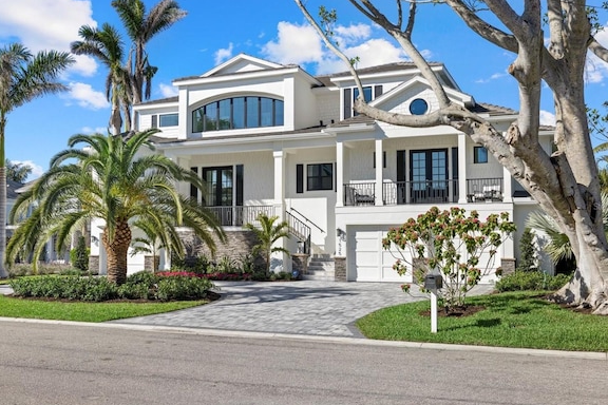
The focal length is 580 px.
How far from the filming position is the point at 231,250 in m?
24.0

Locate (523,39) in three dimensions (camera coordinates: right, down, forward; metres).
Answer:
(3.70, -2.76, 9.81)

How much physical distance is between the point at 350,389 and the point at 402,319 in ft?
18.2

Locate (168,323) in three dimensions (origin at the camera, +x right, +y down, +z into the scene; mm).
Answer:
(-2985, 2660, 12612)

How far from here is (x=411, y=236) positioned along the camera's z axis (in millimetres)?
12257

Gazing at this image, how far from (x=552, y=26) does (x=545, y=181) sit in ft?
11.2

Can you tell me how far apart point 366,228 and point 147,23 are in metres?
19.8

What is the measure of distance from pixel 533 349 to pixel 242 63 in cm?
2016

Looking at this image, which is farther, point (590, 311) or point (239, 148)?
point (239, 148)

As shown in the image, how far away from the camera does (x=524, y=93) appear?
10.4 m

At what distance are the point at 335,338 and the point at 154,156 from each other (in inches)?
350

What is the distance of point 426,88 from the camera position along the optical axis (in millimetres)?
22241

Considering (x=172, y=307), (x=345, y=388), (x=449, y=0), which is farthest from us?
(x=172, y=307)

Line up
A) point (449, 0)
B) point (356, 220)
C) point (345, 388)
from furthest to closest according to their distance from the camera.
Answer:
point (356, 220), point (449, 0), point (345, 388)

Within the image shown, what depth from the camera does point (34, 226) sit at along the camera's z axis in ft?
53.5

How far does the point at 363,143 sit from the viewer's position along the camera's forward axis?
937 inches

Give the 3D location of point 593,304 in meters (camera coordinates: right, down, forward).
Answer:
(5.95, 2.09, 11.90)

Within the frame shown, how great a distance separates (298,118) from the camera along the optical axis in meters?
25.2

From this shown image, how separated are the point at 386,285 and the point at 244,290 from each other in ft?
16.9

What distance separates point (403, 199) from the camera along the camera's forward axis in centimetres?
2339

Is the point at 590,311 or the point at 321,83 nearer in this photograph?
the point at 590,311

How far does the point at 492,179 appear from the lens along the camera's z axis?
21.9 m

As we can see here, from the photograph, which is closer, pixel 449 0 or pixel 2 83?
pixel 449 0
